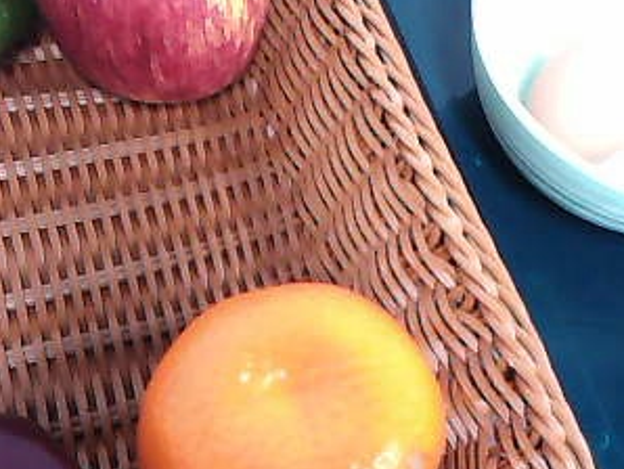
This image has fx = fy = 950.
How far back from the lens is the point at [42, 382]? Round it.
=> About 29 centimeters
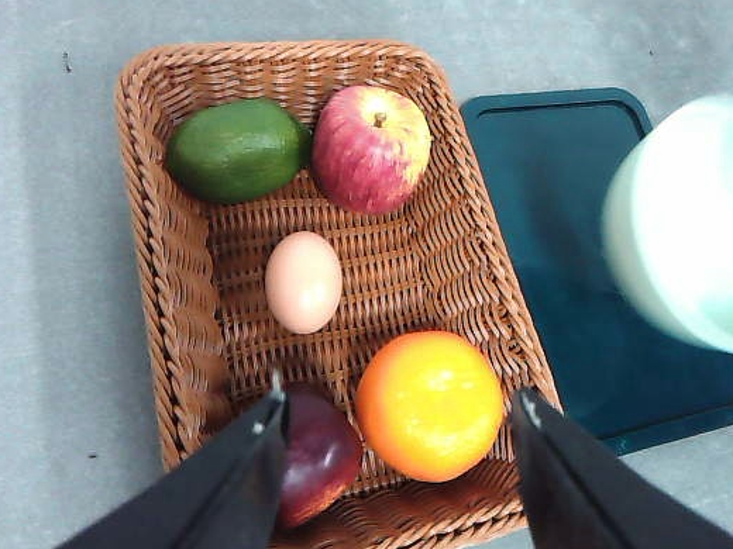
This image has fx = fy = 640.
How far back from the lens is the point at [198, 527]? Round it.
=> About 8 centimeters
